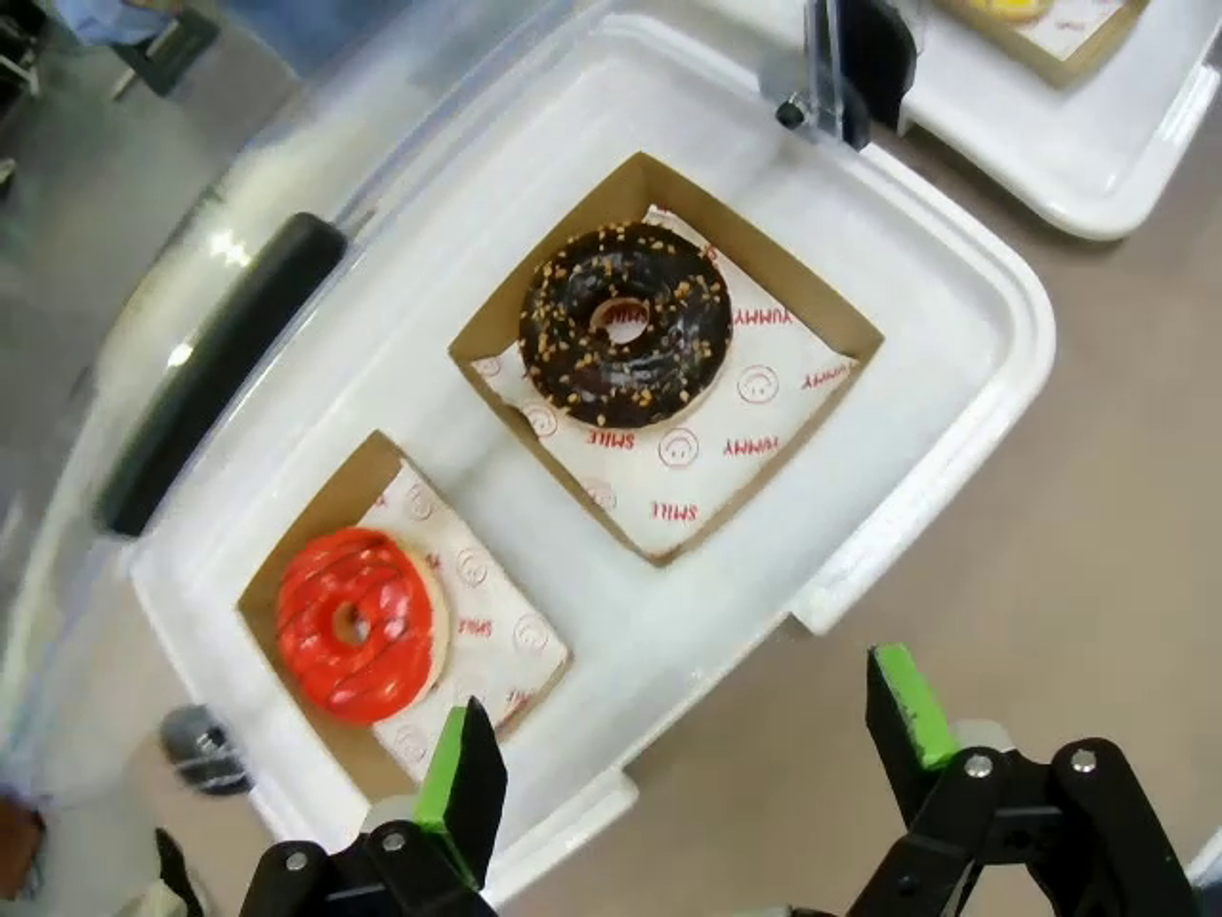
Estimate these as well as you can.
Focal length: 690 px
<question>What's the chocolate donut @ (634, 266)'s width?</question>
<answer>Around 8.8 cm, I'd say.</answer>
